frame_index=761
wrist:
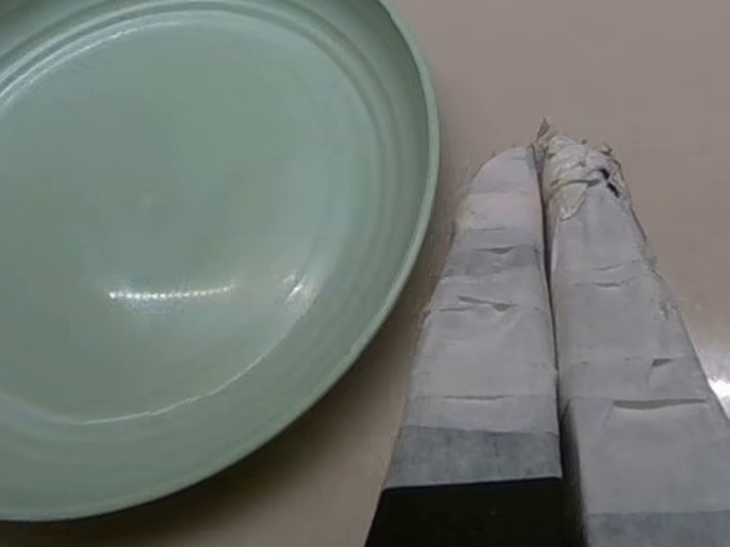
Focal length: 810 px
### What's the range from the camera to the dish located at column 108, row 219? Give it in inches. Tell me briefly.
Around 10.7 in.

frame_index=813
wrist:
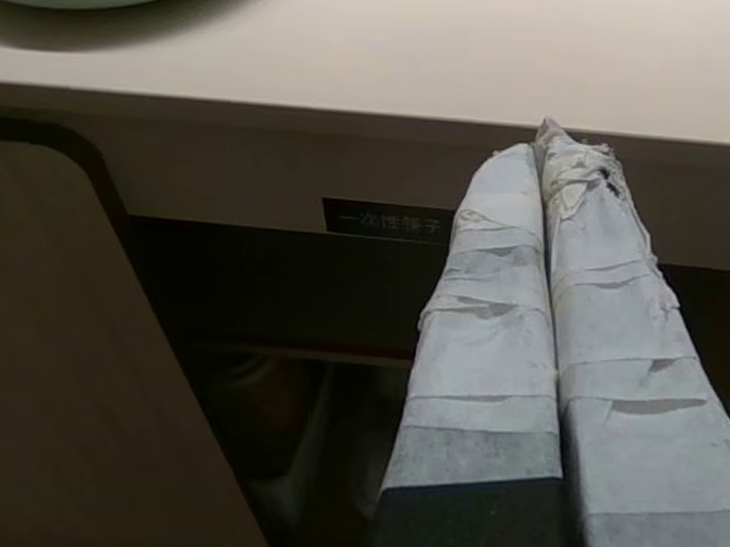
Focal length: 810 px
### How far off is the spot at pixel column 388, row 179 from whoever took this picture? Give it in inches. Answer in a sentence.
It's roughly 14.9 in from the lens.

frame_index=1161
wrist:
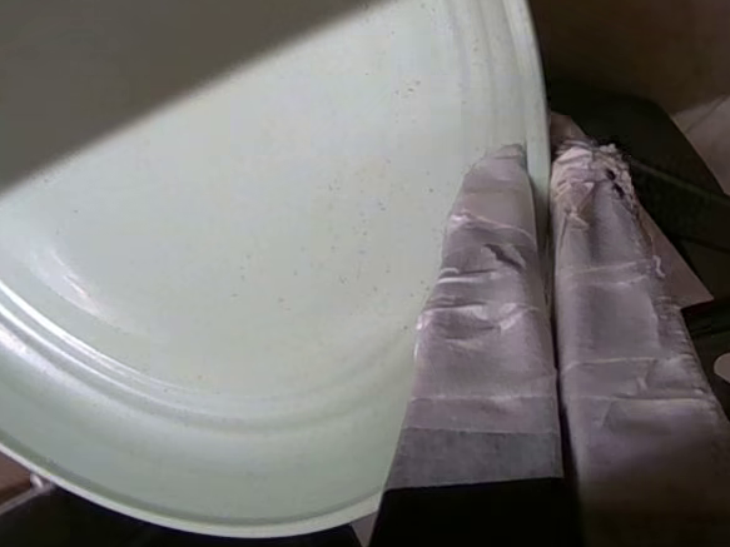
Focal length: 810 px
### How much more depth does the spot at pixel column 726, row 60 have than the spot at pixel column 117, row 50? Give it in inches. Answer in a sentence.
Depth difference is 17.1 in.

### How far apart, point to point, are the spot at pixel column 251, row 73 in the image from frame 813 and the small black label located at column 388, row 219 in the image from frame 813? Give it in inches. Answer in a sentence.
I'd say 3.9 in.

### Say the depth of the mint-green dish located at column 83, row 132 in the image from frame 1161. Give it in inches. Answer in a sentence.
It's 7.7 in away.

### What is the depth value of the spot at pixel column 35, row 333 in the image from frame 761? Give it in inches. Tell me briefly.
10.4 in or so.

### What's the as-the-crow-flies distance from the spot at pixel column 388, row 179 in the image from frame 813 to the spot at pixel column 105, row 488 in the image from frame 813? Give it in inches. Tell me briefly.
roughly 20.5 in

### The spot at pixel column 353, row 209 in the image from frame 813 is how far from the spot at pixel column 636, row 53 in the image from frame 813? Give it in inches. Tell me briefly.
Best guess: 6.1 in.

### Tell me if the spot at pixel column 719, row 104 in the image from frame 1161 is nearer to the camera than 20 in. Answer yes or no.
No

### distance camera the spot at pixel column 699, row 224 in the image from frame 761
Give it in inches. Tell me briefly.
Maybe 9.0 in.

